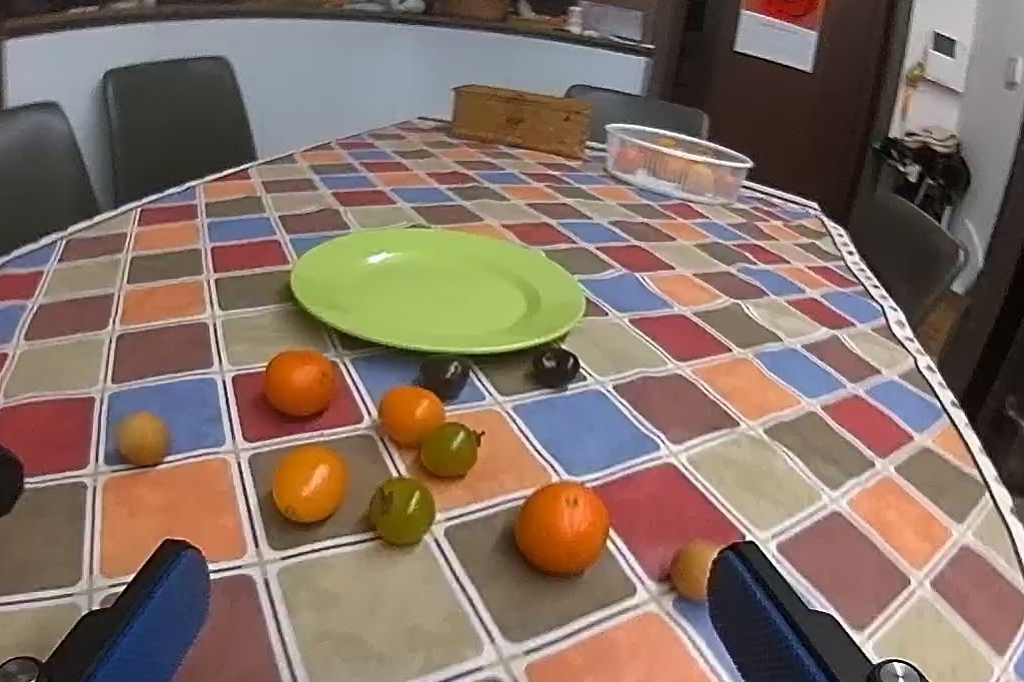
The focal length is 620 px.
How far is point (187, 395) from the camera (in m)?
0.325
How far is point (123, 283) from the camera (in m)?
0.442
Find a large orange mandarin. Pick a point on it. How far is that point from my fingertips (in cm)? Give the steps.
Where the fingertips would meet: pixel (464, 531), depth ~ 12.9 cm
Large orange mandarin: pixel (562, 522), depth ~ 23.6 cm
Ahead = object depth - fingertip depth = 23.6 - 12.9 = 10.7 cm
Right of the fingertips ~ 4.0 cm
Down from the fingertips ~ 2.7 cm
Total distance = sqrt(ahead**2 + right**2 + down**2) = sqrt(10.7**2 + 4.0**2 + 2.7**2) = 11.7 cm
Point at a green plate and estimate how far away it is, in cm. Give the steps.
Location: (408, 289)
Opposite edges: (291, 282), (584, 300)
Size in the image = sqrt((584 - 291)**2 + (300 - 282)**2) = 294 px
True size ~ 21.2 cm
Depth = focal length * true size / size in the image = 620 * 21.2 / 294 = 44.7 cm
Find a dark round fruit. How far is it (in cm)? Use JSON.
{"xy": [441, 373], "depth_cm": 34.5}
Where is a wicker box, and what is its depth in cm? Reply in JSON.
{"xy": [512, 117], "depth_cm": 104.3}
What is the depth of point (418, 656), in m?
0.206
